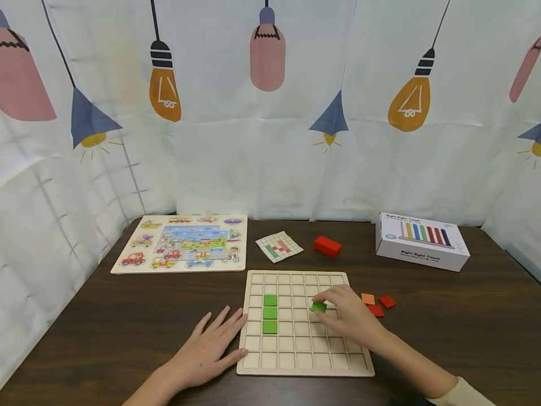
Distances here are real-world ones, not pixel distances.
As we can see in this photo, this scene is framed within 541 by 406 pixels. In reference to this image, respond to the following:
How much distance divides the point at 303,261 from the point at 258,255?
0.111 m

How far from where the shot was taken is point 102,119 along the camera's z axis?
0.576 meters

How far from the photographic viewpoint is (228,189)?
2.376 ft

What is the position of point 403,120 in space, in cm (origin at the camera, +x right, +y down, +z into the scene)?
(29.5, -20.4, 57.8)

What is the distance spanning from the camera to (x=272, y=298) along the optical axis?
537 mm

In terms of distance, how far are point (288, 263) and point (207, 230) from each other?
244mm

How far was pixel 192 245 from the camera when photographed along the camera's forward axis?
65.9 cm

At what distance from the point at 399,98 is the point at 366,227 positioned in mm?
387

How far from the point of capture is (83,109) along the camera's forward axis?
53.0cm

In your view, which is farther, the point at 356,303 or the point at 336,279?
the point at 336,279

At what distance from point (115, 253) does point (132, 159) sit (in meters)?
0.261

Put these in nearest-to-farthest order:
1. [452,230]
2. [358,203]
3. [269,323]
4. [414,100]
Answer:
[269,323] < [414,100] < [452,230] < [358,203]

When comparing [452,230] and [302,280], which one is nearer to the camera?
[302,280]

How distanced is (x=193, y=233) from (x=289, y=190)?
0.290 meters

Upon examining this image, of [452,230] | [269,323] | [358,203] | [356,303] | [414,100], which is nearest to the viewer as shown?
[356,303]

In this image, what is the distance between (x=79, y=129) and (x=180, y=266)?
38.0 centimetres

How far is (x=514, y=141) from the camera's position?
629 millimetres

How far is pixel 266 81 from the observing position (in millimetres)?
557

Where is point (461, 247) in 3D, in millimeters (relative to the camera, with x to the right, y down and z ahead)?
(440, 114, 599)

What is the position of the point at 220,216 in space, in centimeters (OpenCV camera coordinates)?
(-14.6, 4.5, 76.9)

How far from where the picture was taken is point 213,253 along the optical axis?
2.085 ft

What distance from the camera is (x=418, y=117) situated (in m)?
0.577

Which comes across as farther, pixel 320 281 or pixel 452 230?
pixel 452 230
